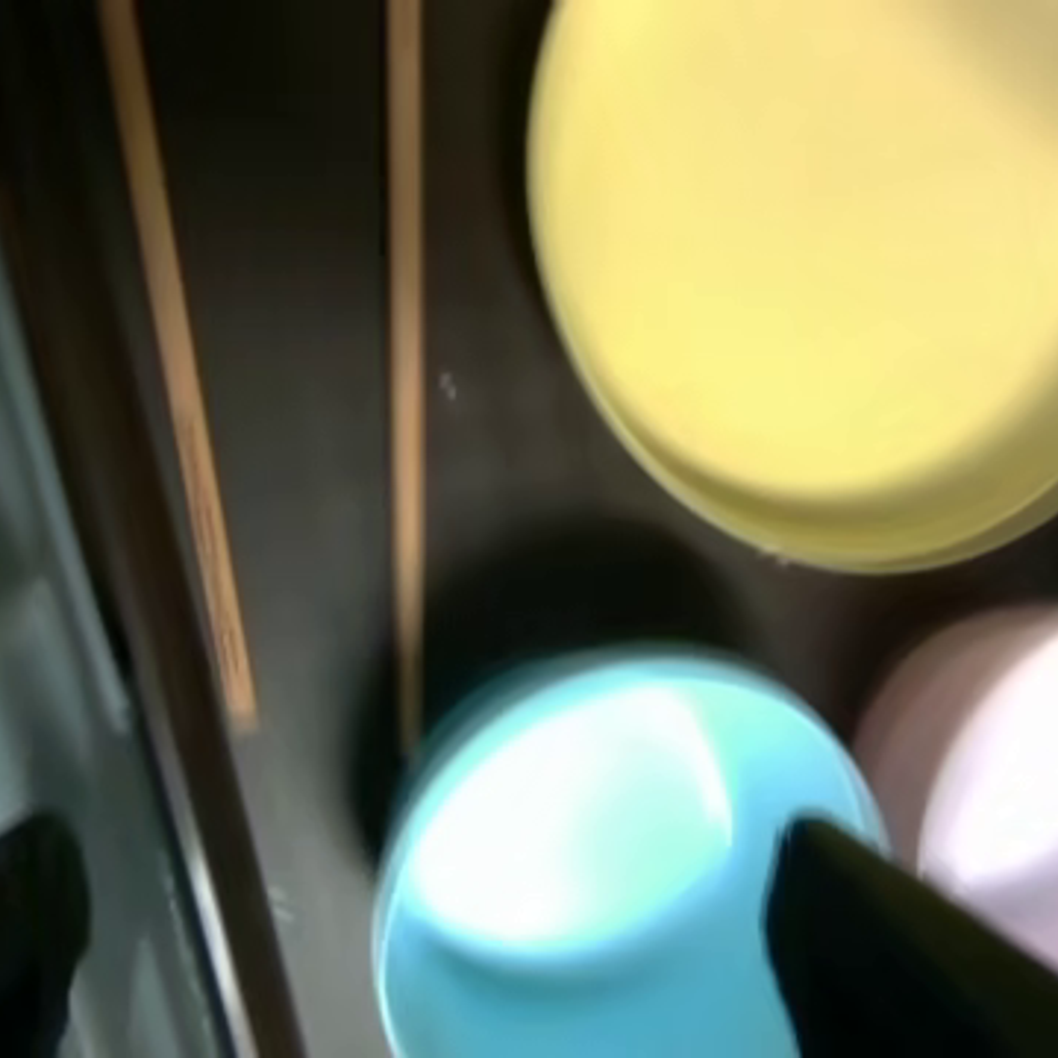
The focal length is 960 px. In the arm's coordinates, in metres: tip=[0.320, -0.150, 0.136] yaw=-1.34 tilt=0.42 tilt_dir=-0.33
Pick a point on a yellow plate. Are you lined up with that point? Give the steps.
Yellow plate: pixel (883, 201)
Going straight down, the gripper lands at: (279, 611)
Gap right in the picture: about 0.157 m
Gap up in the picture: about 0.105 m
Picture right, in the arm's axes = (cos(yaw), sin(yaw)) = (cos(-1.34), sin(-1.34)) = (0.229, -0.973)
Picture up, in the arm's axes = (-sin(yaw), cos(yaw)) = (0.973, 0.229)
Move = gap right * picture right + gap up * picture up = 0.157 * (0.229, -0.973) + 0.105 * (0.973, 0.229) = (0.138, -0.129) m
Goal = tip + move = (0.320, -0.150) + (0.138, -0.129) = (0.458, -0.279) m
Length of the move = sqrt(0.138^2 + (-0.129)^2) = 0.189 m
Lined up (within 0.02 m)? 0.189 >= 0.02, so no
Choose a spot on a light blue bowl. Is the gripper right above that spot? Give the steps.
Light blue bowl: pixel (621, 777)
Going straight down, the gripper lands at: (279, 611)
Gap right in the picture: about 0.089 m
Gap up in the picture: about -0.048 m
Picture right, in the arm's axes = (cos(yaw), sin(yaw)) = (cos(-1.34), sin(-1.34)) = (0.229, -0.973)
Picture up, in the arm's axes = (-sin(yaw), cos(yaw)) = (0.973, 0.229)
Move = gap right * picture right + gap up * picture up = 0.089 * (0.229, -0.973) + (-0.048) * (0.973, 0.229) = (-0.026, -0.098) m
Goal = tip + move = (0.320, -0.150) + (-0.026, -0.098) = (0.294, -0.248) m
Length of the move = sqrt((-0.026)^2 + (-0.098)^2) = 0.101 m
Lined up (within 0.02 m)? 0.101 >= 0.02, so no
